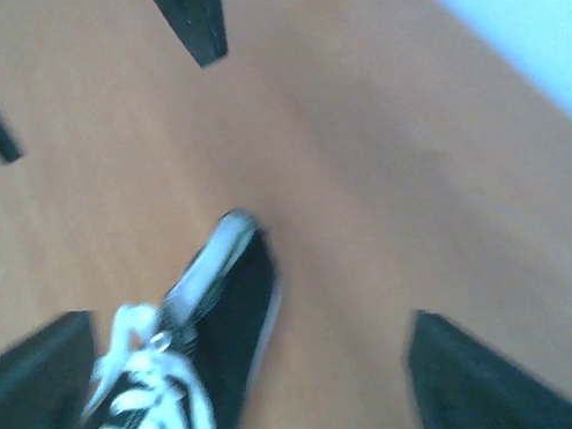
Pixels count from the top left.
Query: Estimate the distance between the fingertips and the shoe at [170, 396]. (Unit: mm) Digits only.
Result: 150
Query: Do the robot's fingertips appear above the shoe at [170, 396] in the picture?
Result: yes
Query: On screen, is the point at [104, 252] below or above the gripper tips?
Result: above
